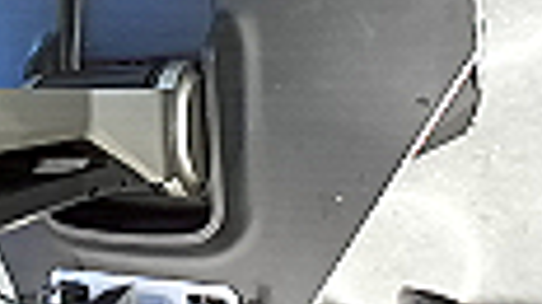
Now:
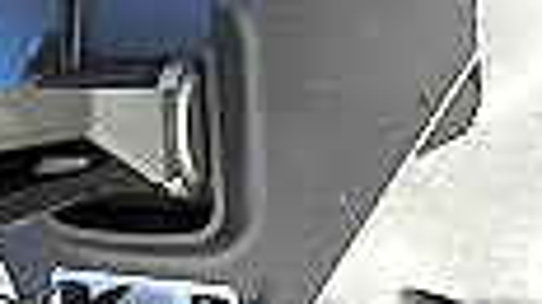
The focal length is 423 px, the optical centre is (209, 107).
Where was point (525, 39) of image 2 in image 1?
[526, 38]
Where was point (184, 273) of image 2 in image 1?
[183, 273]
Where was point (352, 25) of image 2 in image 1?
[352, 25]
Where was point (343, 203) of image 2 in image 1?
[340, 203]
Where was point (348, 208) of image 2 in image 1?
[347, 207]
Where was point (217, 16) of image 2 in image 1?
[216, 17]
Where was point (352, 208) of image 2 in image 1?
[352, 207]
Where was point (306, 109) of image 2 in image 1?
[305, 109]
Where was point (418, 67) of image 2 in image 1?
[417, 67]
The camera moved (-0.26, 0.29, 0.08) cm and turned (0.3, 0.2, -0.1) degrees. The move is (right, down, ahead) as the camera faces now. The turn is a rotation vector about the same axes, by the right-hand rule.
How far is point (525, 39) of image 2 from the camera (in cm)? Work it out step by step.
Same point in image 1: (526, 38)
Lens distortion: small
Without the rotation = (526, 38) rotated by (-0.3, -0.2, 0.1) degrees = (524, 41)
Parallax in y = 41 − 39 = 2 px, too small to triangulate
Estimated depth ≈ 58.4 cm
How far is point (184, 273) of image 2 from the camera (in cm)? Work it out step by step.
Same point in image 1: (183, 273)
Lens distortion: small
Without the rotation = (183, 273) rotated by (-0.3, -0.2, 0.1) degrees = (181, 276)
Parallax in x = 181 − 184 = -3 px, too small to triangulate
Estimated depth ≈ 49.4 cm
